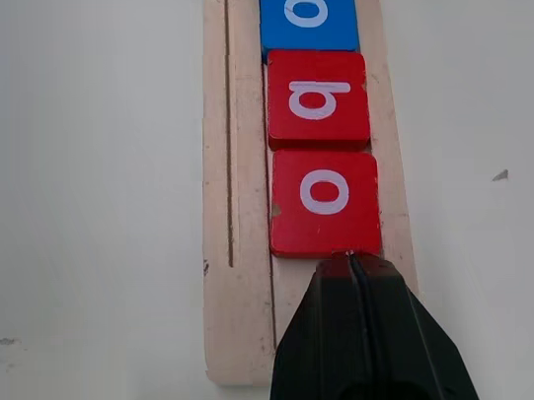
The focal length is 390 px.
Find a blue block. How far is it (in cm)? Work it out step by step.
Position in the image: (310, 21)
Edges: (261, 25), (355, 17)
Size in pixels = sqrt((355 - 261)**2 + (25 - 17)**2) = 94 px
True size ~ 2.9 cm
Distance = focal length * true size / size in pixels = 390 * 2.9 / 94 = 12.0 cm
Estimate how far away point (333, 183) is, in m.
0.105
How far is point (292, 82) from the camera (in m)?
0.111
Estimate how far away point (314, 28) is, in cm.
11.5
